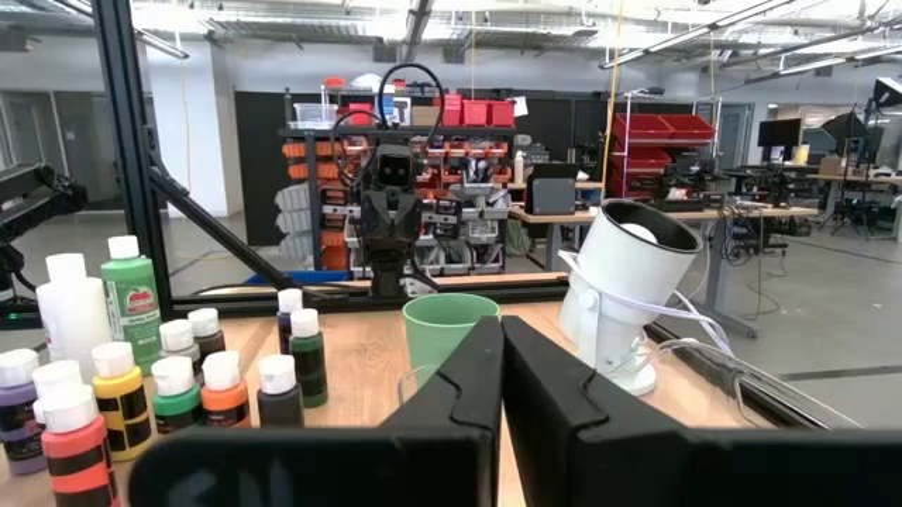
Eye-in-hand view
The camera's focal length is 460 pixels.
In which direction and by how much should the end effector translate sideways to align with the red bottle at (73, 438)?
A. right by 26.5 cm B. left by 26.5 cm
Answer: B.
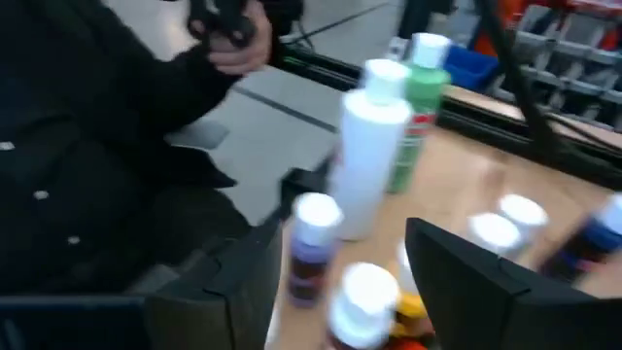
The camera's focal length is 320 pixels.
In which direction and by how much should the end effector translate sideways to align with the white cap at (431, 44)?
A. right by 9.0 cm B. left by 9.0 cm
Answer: A.
